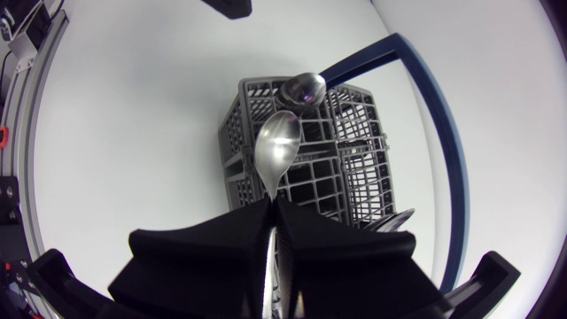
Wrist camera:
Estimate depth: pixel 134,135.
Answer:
It's about 19.6 centimeters away.
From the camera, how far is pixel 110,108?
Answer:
That's 18.5 centimeters.
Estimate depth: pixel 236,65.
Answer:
About 27.0 centimeters.
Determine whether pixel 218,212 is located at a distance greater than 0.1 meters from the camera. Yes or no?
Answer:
Yes.
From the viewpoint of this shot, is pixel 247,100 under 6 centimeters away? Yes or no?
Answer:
No.
